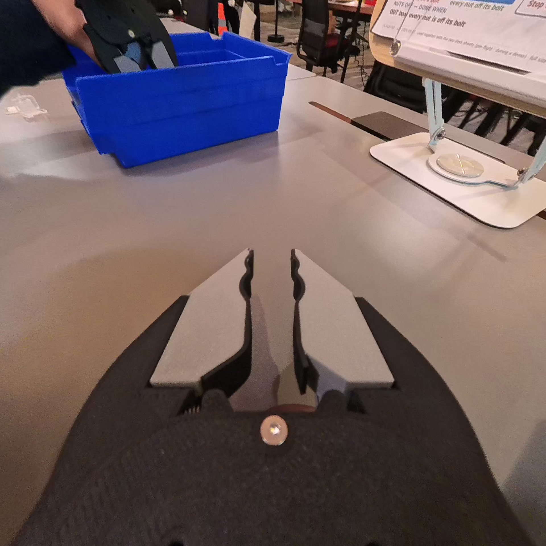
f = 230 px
Query: whether the smooth grey tabletop near <206, 212> is farther from the viewer than the dark inset strip near <381, 125>
(Y/N)
Result: N.
Query: Let me know the depth of the deep blue plastic bin near <183, 112>. (in inches)
Result: 12.0 inches.
Query: Report the depth value at point <275, 204>. (in inches)
Result: 11.2 inches.
Query: Now determine: point <424, 152> or point <468, 370>, which is farther from the camera?
Result: Point <424, 152>.
Query: From the camera, how far is point <73, 183> (inches)?
Result: 11.7 inches.
Query: I want to know how far the dark inset strip near <381, 125> is from point <124, 263>. (in inches)
Result: 19.8 inches.
Query: Does point <124, 263> lie beyond 14 inches of the camera? (Y/N)
Result: N.
